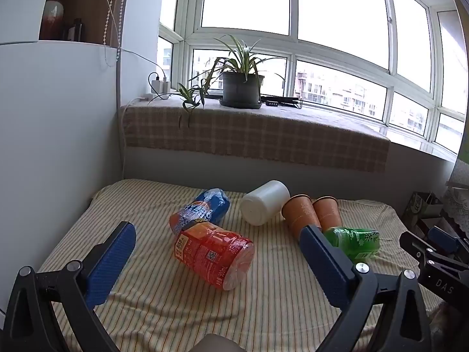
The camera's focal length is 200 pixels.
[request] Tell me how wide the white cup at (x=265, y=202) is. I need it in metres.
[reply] The white cup at (x=265, y=202): about 0.066 m.
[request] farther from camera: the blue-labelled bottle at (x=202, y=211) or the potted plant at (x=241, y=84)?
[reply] The potted plant is the farther one.
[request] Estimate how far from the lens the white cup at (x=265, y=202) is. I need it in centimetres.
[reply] 36.7 cm, roughly.
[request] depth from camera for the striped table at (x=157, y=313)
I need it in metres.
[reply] About 0.207 m.
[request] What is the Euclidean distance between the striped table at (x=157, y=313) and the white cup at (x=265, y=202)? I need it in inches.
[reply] Somewhere around 10.6 in.
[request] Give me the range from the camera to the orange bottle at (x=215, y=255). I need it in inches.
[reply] Roughly 9.2 in.
